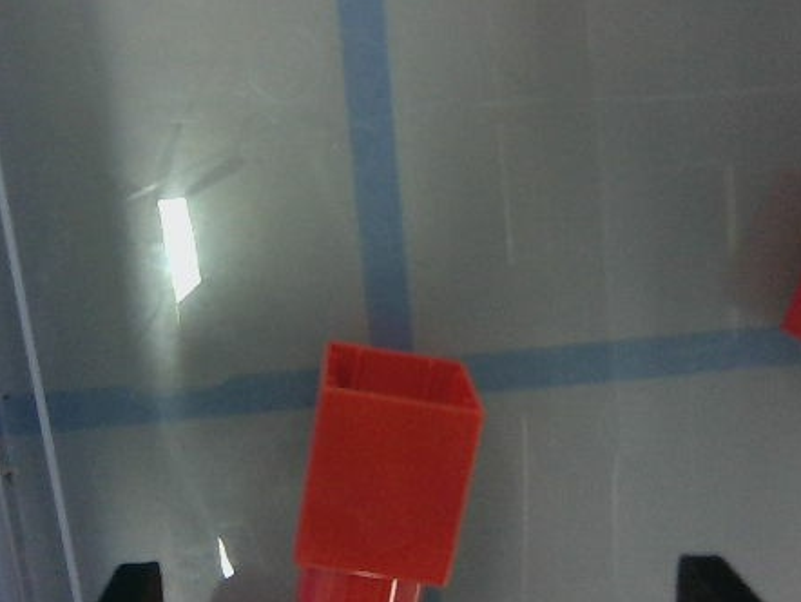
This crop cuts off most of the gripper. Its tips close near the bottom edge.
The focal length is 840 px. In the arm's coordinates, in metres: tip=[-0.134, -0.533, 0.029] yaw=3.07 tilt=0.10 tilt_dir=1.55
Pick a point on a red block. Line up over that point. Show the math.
Red block: pixel (383, 483)
Spot straight below the gripper: (412, 562)
Error right in the picture: about -0.006 m
Error up in the picture: about 0.016 m
Picture right, in the arm's axes = (cos(yaw), sin(yaw)) = (cos(3.07), sin(3.07)) = (-0.997, 0.072)
Picture up, in the arm's axes = (-sin(yaw), cos(yaw)) = (-0.072, -0.997)
Move = error right * picture right + error up * picture up = -0.006 * (-0.997, 0.072) + 0.016 * (-0.072, -0.997) = (0.005, -0.016) m
Target = tip + move = (-0.134, -0.533) + (0.005, -0.016) = (-0.129, -0.549) m
Distance to move = sqrt(0.005^2 + (-0.016)^2) = 0.017 m
Already lined up (within 0.02 m)? 0.017 < 0.02, so yes
